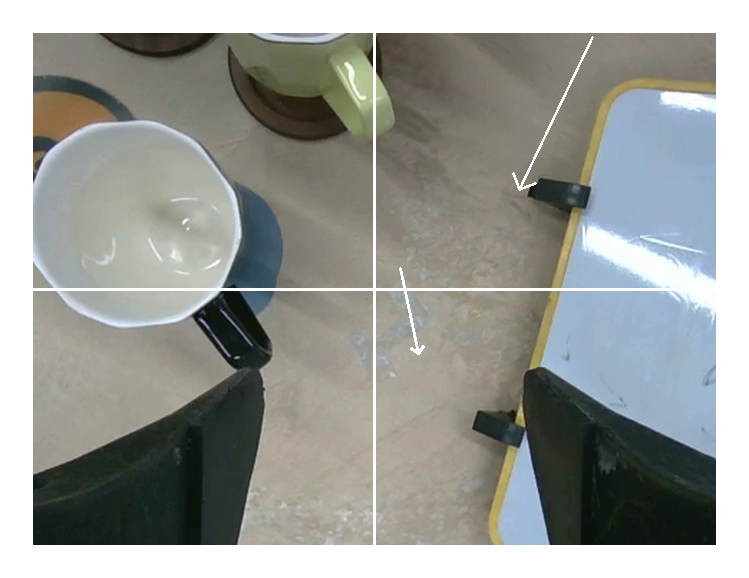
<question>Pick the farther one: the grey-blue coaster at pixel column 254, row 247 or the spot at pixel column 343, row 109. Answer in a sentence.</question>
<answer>That's the grey-blue coaster at pixel column 254, row 247.</answer>
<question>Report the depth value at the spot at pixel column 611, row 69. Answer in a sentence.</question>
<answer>It's about 365 mm away.</answer>
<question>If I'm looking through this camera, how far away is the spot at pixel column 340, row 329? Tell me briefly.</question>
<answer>Around 355 mm.</answer>
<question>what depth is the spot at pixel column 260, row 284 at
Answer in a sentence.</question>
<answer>Its depth is about 349 mm.</answer>
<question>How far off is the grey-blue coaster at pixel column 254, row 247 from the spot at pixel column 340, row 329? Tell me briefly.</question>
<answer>~73 mm</answer>
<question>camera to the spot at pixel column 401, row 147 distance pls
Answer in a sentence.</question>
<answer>That's 355 mm.</answer>
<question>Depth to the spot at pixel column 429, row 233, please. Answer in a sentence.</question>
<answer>It's 358 mm away.</answer>
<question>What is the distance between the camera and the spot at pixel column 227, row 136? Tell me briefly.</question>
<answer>345 mm from the camera.</answer>
